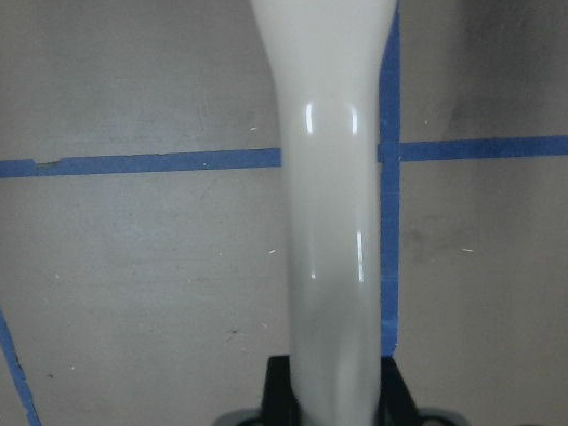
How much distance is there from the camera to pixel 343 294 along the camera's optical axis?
0.12 meters

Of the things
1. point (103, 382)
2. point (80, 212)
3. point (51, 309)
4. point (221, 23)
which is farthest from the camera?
point (103, 382)

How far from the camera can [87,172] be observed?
273 mm

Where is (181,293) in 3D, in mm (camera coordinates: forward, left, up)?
(299, 61, -48)

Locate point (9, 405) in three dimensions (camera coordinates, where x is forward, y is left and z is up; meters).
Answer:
(0.353, 0.191, -0.135)

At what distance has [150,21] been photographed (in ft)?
0.78

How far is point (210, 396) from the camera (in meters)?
0.33

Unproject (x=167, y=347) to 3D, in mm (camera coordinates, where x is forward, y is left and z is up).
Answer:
(316, 73, -84)

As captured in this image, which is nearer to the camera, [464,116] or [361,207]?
[361,207]

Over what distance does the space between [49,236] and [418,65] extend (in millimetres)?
223

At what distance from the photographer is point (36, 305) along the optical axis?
0.31 meters

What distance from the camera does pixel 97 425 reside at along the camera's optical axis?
351 millimetres

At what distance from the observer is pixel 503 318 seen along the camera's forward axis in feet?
0.93

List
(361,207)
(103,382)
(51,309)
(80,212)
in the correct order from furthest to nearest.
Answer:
1. (103,382)
2. (51,309)
3. (80,212)
4. (361,207)

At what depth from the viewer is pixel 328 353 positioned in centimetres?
11.9

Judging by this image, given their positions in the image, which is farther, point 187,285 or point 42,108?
point 187,285

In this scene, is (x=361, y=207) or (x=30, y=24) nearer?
(x=361, y=207)

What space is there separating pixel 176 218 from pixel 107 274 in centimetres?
5.9

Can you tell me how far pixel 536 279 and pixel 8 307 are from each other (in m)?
0.31

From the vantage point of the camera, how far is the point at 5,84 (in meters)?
0.26

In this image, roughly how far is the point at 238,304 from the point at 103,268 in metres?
0.08

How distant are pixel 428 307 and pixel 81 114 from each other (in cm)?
21.5

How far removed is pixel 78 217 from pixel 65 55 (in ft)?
0.29
